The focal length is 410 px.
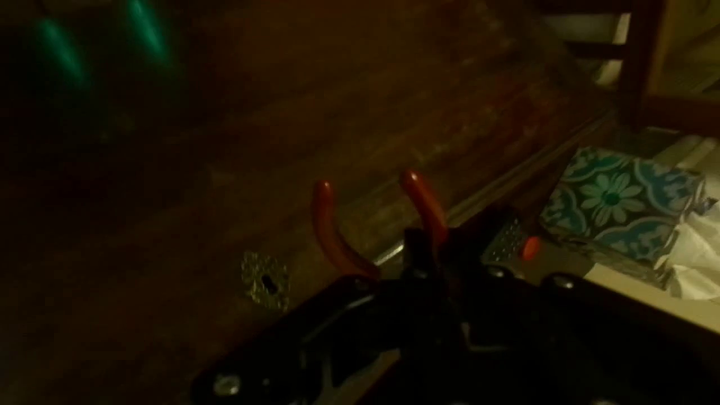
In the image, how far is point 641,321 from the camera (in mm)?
103

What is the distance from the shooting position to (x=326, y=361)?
0.10 m

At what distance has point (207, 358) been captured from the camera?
1.020ft
